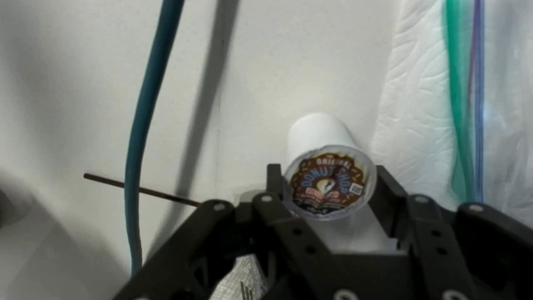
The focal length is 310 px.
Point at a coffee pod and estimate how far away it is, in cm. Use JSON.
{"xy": [330, 176], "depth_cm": 15.1}
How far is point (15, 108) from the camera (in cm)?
19.3
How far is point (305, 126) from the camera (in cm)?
17.7
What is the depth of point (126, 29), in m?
0.16
